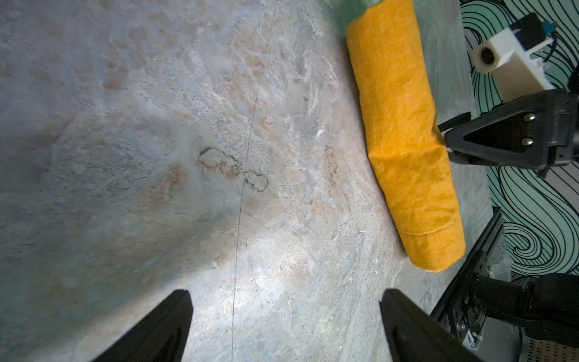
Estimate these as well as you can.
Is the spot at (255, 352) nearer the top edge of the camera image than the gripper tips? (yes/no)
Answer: No
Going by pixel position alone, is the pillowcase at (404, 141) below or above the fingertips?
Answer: Above
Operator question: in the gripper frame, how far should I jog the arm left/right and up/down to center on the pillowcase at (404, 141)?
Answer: Right 12.5 centimeters and up 2.7 centimeters
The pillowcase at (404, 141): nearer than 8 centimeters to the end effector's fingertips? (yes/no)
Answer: No
